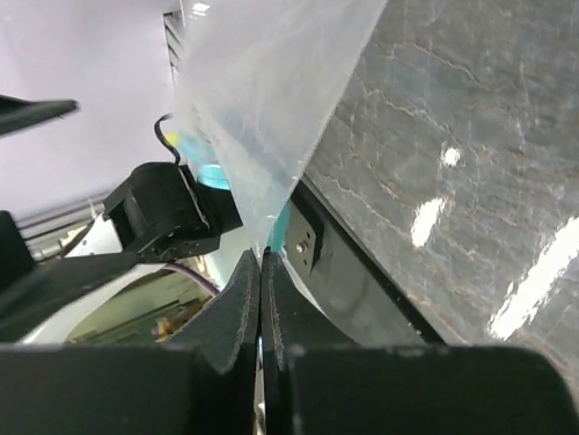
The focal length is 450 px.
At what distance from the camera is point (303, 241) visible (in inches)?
16.10

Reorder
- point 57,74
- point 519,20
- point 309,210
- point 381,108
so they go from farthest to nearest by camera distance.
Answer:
1. point 57,74
2. point 309,210
3. point 381,108
4. point 519,20

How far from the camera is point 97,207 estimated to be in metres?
0.732

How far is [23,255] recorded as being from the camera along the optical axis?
0.260 metres

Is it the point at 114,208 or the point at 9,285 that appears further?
the point at 114,208

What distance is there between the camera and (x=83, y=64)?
592 millimetres

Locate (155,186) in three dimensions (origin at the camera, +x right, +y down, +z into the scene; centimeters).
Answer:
(-11.7, -2.8, 39.0)

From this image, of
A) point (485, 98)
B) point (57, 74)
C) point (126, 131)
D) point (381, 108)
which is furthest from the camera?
point (126, 131)

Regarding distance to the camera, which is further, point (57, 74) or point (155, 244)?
point (57, 74)

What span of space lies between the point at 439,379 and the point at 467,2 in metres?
0.189

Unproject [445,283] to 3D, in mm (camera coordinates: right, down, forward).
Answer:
(90, 38, 267)

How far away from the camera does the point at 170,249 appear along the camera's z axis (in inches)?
15.16

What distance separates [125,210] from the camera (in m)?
0.398

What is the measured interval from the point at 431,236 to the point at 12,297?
0.231 metres

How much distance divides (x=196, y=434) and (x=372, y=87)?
0.788ft

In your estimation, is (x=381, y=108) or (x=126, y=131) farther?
(x=126, y=131)

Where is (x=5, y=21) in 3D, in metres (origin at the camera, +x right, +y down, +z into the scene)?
(-0.338, -0.233, 0.508)

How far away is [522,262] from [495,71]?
0.283 feet

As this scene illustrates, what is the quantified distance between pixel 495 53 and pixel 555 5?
2.9 centimetres

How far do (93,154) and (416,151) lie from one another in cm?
59.7

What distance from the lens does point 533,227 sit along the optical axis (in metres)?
0.197

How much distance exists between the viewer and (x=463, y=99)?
0.203 metres

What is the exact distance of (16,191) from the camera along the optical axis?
675 mm
